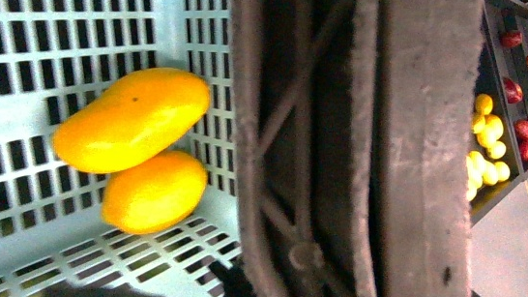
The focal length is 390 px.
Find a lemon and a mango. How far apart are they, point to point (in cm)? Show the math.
Lemon: at (157, 190), depth ~ 28.9 cm
Mango: at (132, 121), depth ~ 26.3 cm
Gap in the image plane ~ 5.3 cm
Depth gap = 28.9 - 26.3 = 2.6 cm
Straight-line distance = sqrt(gap in the image plane**2 + depth gap**2) = sqrt(5.3**2 + 2.6**2) = 5.9 cm
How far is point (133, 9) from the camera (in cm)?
30.8
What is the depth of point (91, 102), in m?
0.29
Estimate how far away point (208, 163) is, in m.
0.33
